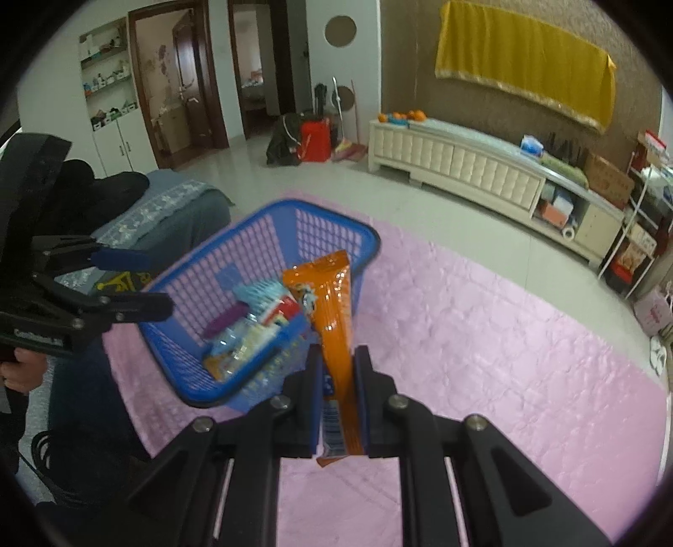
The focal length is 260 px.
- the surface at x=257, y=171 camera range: 1.72 metres
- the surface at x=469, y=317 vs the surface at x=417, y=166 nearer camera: the surface at x=469, y=317
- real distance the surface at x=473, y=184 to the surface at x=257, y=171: 1.48 metres
